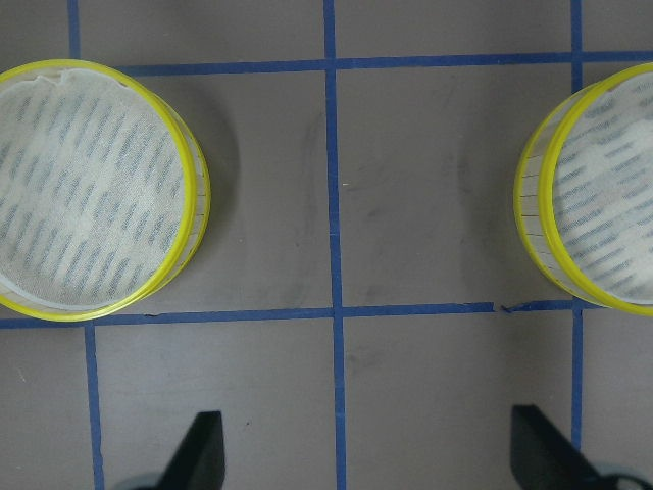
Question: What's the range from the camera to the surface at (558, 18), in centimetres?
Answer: 44.5

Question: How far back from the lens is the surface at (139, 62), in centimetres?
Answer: 44.3

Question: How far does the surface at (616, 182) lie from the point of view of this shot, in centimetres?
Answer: 44.0

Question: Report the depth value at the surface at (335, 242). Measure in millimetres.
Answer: 457

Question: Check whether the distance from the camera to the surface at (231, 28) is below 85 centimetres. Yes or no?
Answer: yes

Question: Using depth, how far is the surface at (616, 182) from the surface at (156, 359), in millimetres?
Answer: 472

